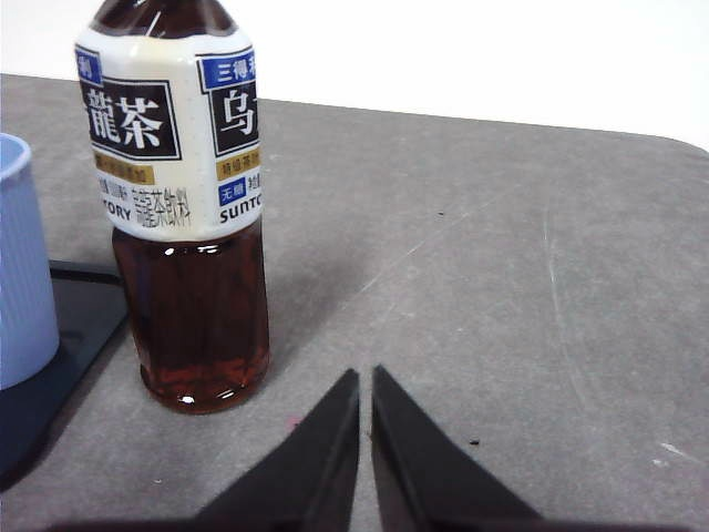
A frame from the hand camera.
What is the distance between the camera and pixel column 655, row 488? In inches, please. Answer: 9.3 in
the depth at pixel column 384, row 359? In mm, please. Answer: 290 mm
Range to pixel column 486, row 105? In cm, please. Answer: 67.6 cm
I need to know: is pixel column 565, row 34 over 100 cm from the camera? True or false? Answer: False
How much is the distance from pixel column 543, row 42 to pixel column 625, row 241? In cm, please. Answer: 32.7 cm
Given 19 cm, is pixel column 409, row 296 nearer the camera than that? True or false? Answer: False
